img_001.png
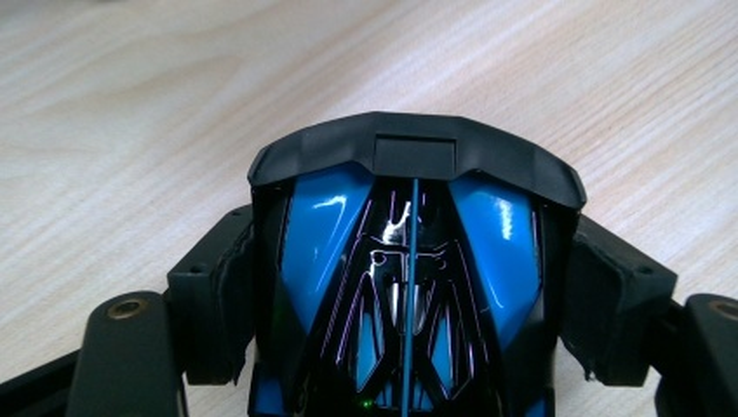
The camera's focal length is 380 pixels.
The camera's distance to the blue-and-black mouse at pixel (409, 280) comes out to 7.1cm.
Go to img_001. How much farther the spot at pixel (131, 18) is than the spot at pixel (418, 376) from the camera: 6.8cm.
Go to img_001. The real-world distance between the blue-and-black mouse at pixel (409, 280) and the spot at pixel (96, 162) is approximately 11.2cm.
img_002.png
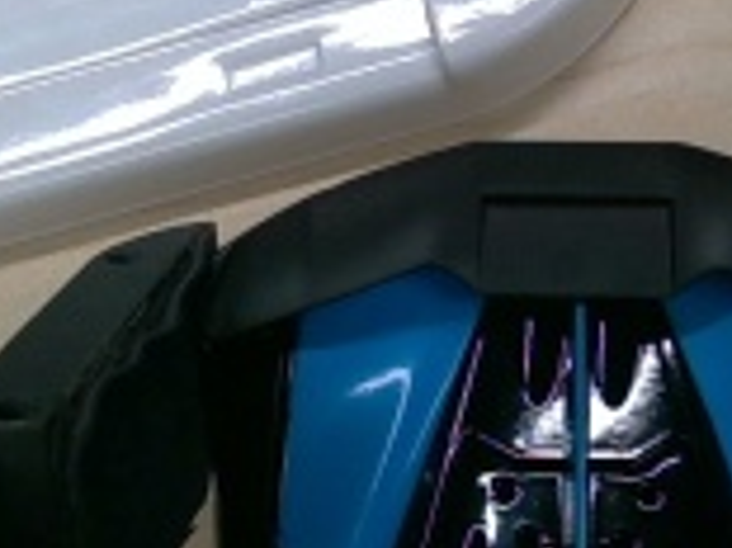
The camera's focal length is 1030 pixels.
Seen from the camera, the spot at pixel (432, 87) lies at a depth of 12.2cm.
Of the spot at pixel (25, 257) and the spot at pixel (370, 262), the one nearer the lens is the spot at pixel (370, 262).
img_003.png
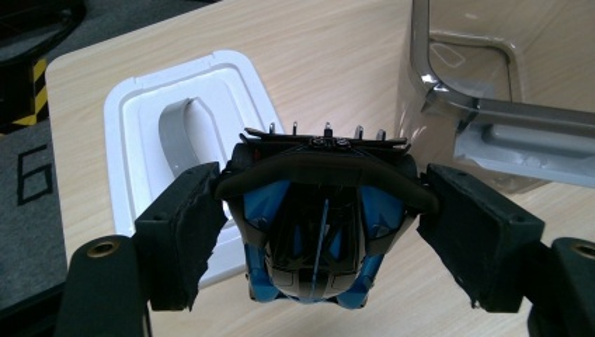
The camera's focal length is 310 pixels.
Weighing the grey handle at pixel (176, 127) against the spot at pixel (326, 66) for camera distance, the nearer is the grey handle at pixel (176, 127).
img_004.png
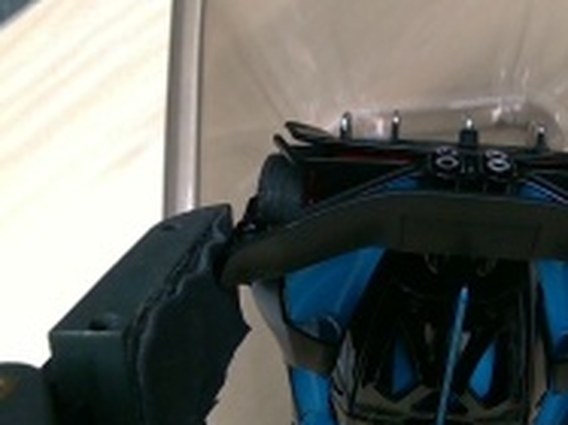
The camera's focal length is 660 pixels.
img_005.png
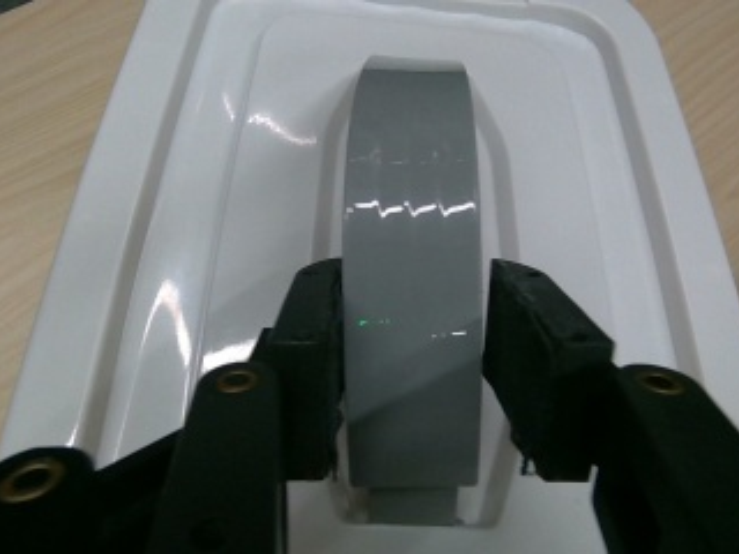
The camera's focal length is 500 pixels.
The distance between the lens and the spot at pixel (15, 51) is 29.2cm.
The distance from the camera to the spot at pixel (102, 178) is 11.4cm.
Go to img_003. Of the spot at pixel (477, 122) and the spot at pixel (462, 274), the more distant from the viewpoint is the spot at pixel (477, 122).
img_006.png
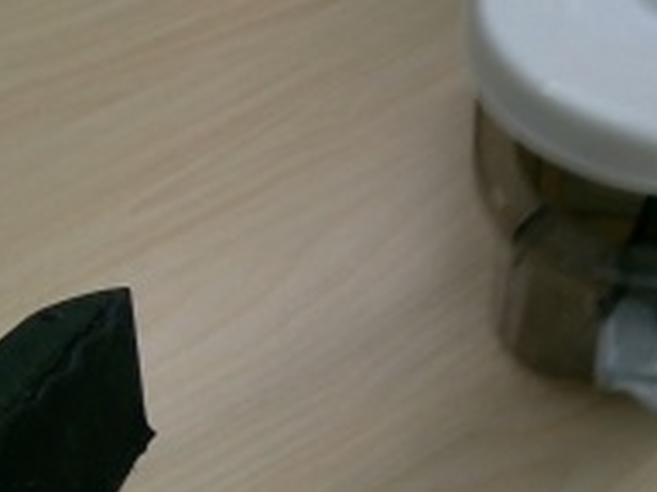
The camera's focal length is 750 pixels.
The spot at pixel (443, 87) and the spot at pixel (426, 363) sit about 13.6cm from each other.
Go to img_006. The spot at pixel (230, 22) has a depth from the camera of 38.0cm.
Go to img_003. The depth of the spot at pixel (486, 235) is 6.9cm.
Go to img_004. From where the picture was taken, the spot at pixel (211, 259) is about 8.9cm away.
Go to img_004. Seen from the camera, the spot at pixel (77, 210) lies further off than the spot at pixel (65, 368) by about 27.8cm.
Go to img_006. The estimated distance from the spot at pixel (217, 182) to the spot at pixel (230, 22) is 9.4cm.
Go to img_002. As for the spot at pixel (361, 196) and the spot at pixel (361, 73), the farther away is the spot at pixel (361, 73).
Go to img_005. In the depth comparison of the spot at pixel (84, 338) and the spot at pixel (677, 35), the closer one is the spot at pixel (84, 338).
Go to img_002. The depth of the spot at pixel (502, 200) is 7.9cm.
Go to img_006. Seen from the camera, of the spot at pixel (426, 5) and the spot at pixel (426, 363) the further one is the spot at pixel (426, 5).
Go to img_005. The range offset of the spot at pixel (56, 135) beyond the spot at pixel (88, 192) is 17.0cm.
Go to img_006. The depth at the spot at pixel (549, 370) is 27.5cm.
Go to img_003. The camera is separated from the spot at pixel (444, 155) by 22.1cm.
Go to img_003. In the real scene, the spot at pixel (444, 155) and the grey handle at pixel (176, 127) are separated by 21.9cm, point to point.
